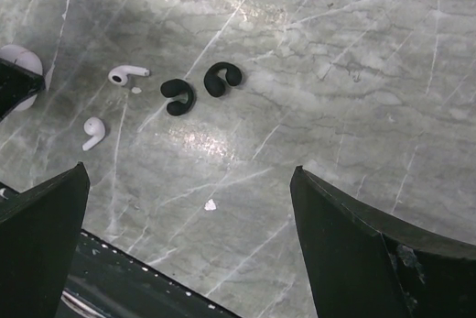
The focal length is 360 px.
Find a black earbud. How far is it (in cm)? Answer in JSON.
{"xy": [215, 87], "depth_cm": 25.1}
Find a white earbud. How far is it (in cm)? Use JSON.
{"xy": [95, 128], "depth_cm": 29.0}
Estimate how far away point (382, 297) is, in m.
0.074
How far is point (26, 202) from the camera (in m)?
0.103
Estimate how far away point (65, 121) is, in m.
0.313
